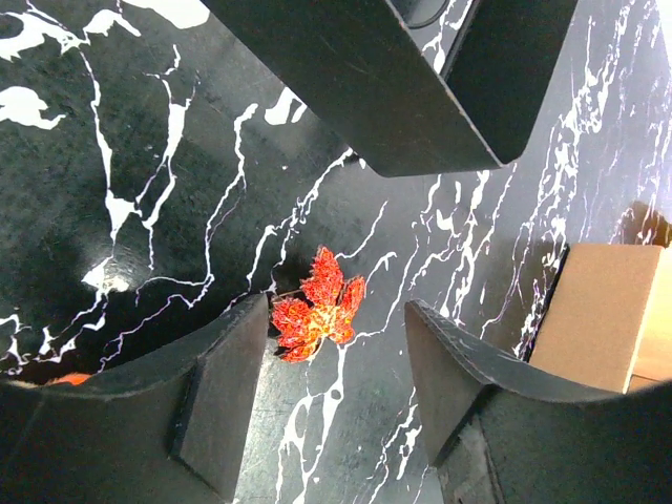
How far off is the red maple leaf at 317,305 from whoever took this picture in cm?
I'd say 16.0 centimeters.
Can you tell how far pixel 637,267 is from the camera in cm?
That's 28.9 centimeters.
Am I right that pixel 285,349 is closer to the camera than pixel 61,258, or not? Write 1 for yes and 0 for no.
0
